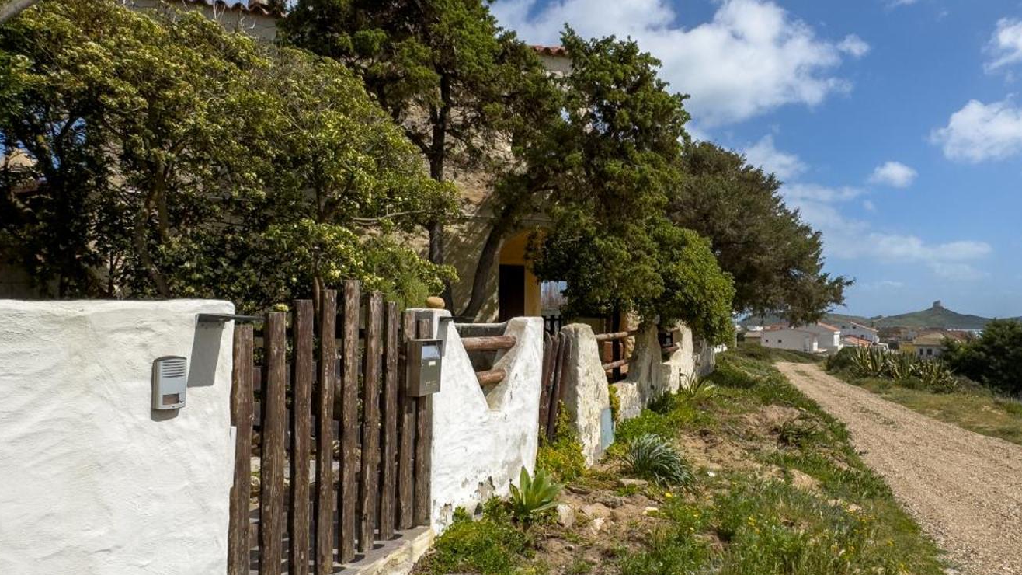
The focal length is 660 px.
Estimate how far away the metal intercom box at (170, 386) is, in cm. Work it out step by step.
Edges: (170, 355), (170, 410)
Physical size ≈ 22.9 cm
Size in the image = 410 − 355 = 55 px
Distance = focal length × physical size / size in the image = 660 × 22.9 / 55 = 274.8 cm
